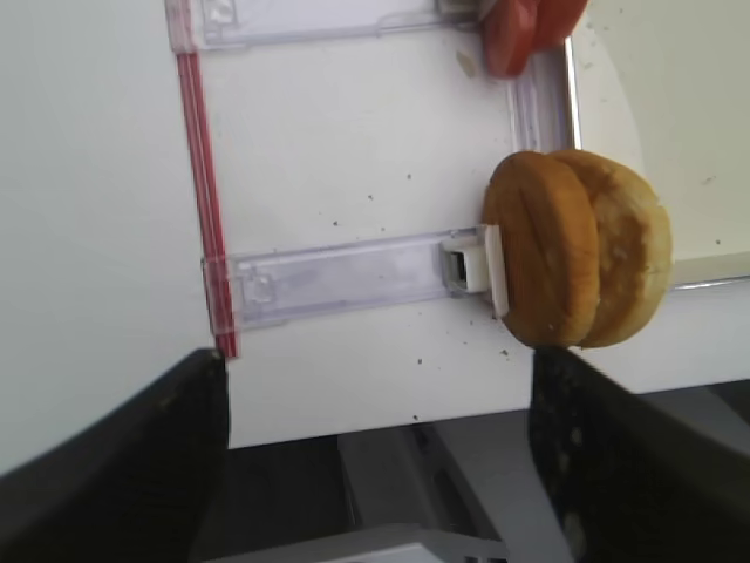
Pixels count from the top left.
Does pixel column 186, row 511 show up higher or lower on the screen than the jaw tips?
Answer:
lower
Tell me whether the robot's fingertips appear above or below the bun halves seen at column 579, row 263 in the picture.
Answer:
below
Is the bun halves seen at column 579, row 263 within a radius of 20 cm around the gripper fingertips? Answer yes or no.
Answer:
yes
